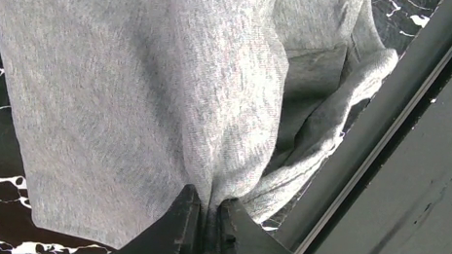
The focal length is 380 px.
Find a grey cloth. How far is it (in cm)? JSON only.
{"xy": [142, 54], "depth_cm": 19.0}
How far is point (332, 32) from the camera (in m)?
0.233
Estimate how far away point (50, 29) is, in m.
0.198
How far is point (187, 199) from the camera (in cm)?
12.5
